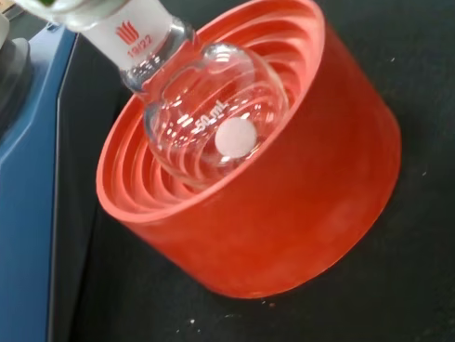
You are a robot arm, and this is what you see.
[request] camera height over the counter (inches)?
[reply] 5.2
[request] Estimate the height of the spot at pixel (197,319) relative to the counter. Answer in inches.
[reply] 0.0
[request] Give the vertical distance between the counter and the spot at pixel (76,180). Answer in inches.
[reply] 0.9
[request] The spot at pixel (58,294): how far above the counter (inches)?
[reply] 0.8
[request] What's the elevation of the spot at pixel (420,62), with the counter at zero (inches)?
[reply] 0.0
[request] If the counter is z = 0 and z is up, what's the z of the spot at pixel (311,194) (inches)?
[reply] 1.0
